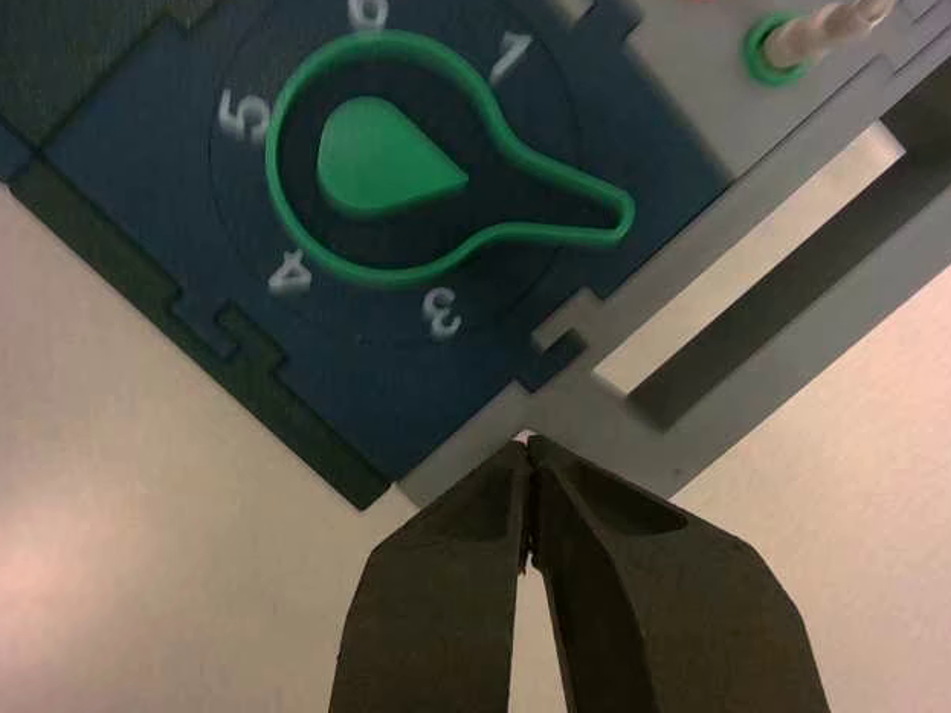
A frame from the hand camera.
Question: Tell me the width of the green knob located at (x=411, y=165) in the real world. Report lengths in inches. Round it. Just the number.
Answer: 1

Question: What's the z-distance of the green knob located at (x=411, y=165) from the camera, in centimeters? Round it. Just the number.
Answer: 13

